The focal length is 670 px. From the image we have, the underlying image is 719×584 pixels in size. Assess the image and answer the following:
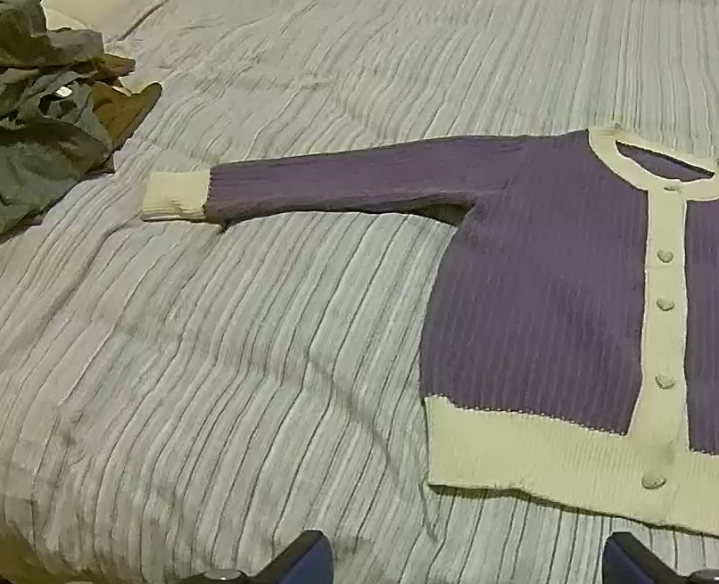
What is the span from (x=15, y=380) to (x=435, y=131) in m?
0.571

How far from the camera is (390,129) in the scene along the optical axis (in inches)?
33.10

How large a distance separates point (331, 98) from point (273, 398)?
0.501 meters

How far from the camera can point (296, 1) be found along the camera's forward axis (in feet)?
3.825

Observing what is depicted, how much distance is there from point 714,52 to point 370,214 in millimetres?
731

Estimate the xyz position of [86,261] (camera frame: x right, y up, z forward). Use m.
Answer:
(-0.296, 0.039, 0.677)

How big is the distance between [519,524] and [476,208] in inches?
14.34

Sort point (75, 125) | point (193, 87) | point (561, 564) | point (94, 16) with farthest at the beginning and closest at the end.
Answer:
point (94, 16), point (193, 87), point (75, 125), point (561, 564)

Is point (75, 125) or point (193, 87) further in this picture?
point (193, 87)

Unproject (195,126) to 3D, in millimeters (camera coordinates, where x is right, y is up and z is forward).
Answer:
(-224, 225, 860)

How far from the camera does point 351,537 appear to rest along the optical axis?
1.523 ft

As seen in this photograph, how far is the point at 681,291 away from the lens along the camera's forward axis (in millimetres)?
599

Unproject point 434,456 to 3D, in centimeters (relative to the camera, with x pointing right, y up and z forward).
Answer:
(5.8, -12.7, 50.4)

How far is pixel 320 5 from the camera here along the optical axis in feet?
3.767

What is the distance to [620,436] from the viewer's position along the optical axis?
19.33 inches

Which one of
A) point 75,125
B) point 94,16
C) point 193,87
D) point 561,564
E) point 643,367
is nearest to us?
point 561,564

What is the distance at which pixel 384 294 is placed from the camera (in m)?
0.629

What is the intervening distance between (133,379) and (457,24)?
80.6 cm

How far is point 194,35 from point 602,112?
0.685 meters

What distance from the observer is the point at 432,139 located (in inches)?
31.87

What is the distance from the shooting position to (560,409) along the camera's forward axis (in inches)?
20.35

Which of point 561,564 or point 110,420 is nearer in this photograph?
point 561,564

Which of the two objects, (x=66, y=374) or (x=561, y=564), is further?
(x=66, y=374)
